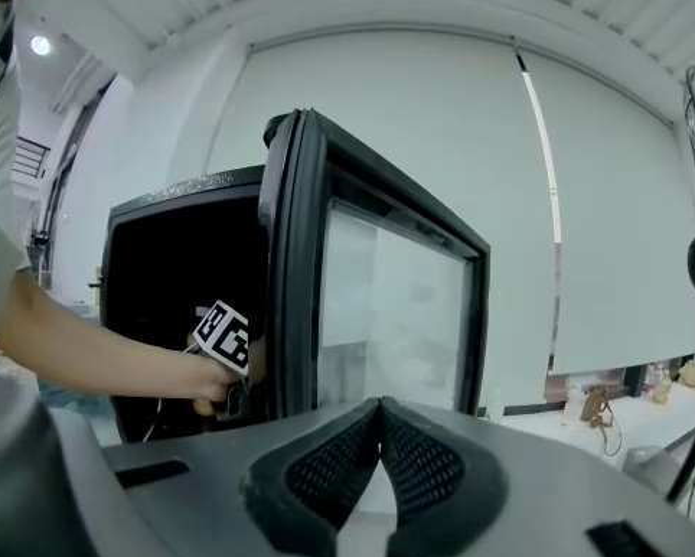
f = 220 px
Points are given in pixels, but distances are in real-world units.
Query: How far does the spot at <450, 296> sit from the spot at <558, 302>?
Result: 771 mm
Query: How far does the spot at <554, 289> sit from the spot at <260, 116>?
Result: 1600 mm
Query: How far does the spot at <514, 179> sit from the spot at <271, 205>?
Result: 994 mm
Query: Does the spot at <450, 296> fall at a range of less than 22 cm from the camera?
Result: Nope
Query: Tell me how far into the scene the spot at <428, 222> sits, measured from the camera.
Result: That's 220 mm.
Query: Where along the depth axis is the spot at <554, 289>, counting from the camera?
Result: The camera is 646 mm from the spot at <554, 289>.
